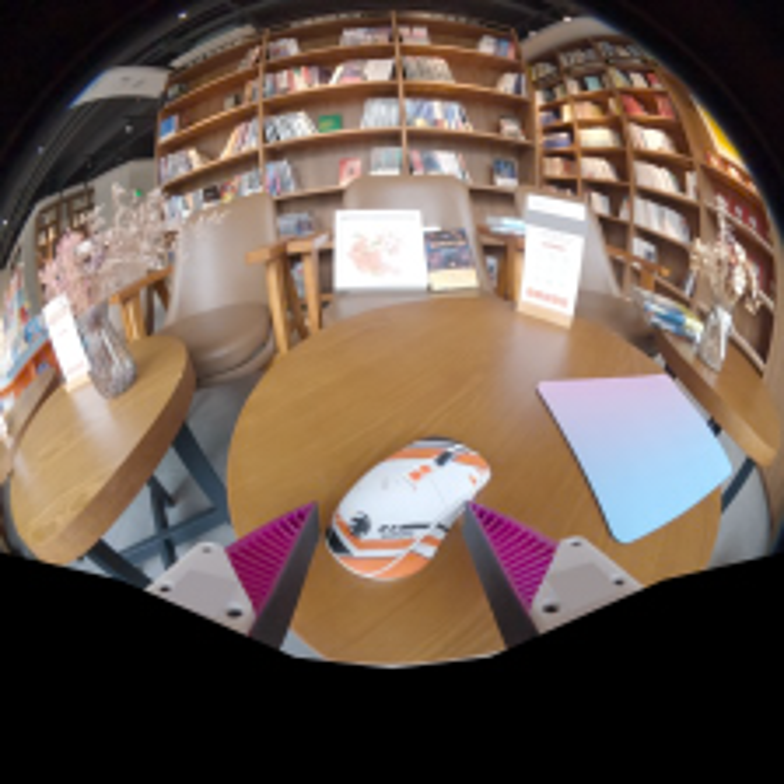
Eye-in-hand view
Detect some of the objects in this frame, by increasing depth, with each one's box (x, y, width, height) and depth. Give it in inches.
white orange computer mouse: [326, 438, 164, 143]; 6.7 in
white sign card: [518, 196, 66, 130]; 16.0 in
white sign card: [332, 210, 95, 80]; 35.0 in
brown leather chair: [514, 186, 144, 171]; 35.1 in
dark covered book: [424, 228, 56, 62]; 35.2 in
brown leather chair: [322, 175, 172, 151]; 35.4 in
brown leather chair: [158, 192, 118, 193]; 35.8 in
dark covered book: [494, 158, 24, 28]; 59.4 in

